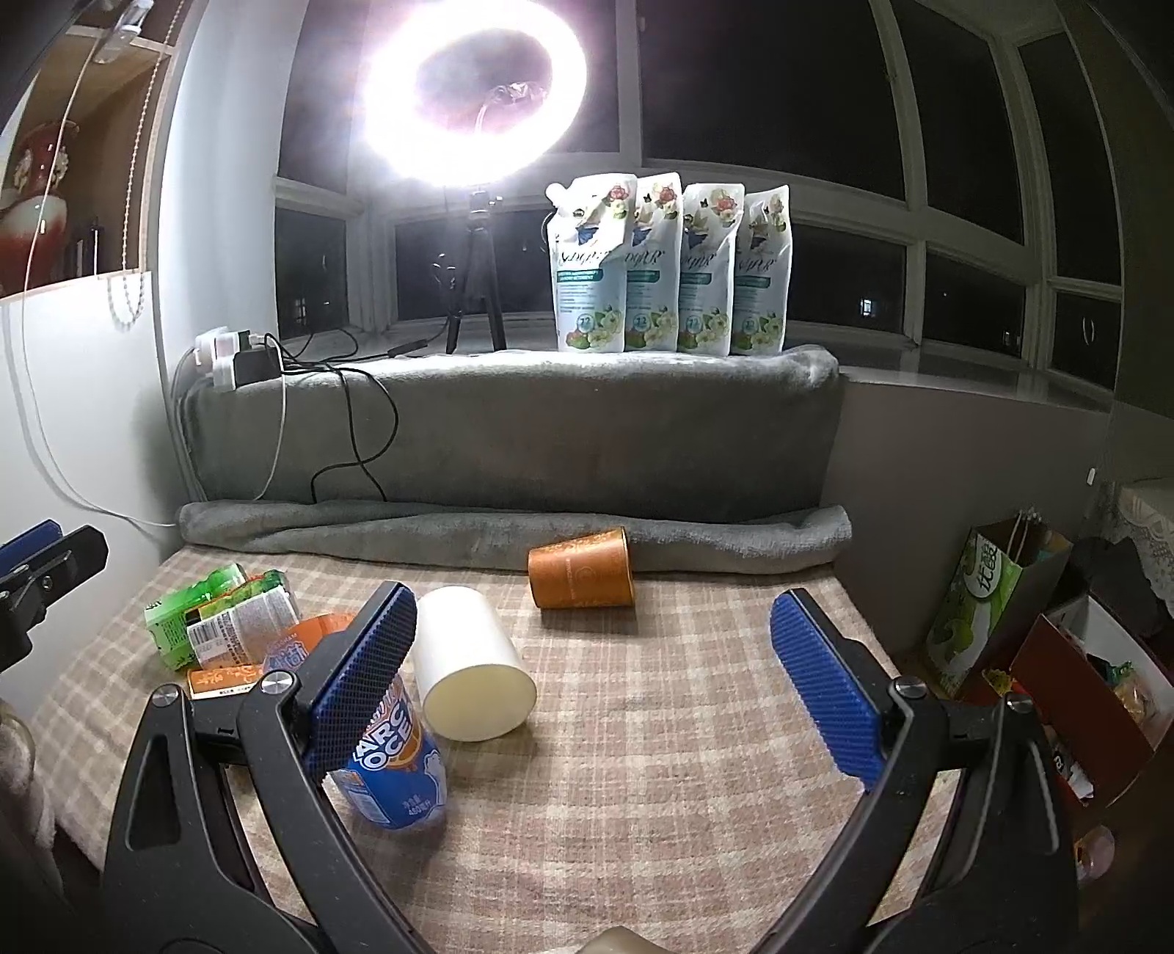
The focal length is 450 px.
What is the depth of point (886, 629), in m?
0.527
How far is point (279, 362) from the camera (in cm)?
44.0
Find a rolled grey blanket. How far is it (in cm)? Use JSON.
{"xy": [513, 531], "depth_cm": 43.0}
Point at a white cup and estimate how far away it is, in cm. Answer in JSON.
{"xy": [469, 672], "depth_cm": 23.0}
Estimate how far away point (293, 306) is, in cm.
83.0
